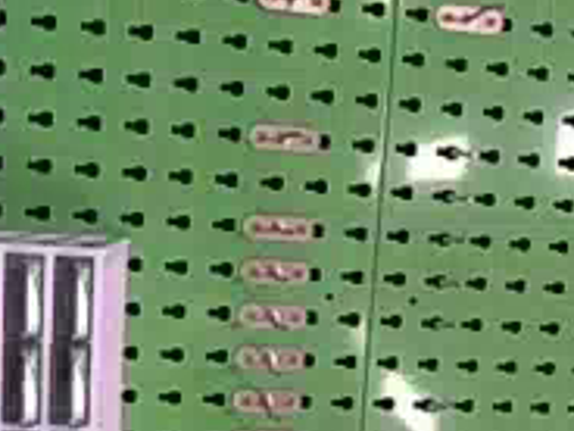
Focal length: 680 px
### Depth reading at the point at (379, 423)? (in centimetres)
77.9

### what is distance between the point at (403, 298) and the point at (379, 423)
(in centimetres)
15.2

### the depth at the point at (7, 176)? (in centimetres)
73.2

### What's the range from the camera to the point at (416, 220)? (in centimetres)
77.3

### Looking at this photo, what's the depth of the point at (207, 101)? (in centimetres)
74.8

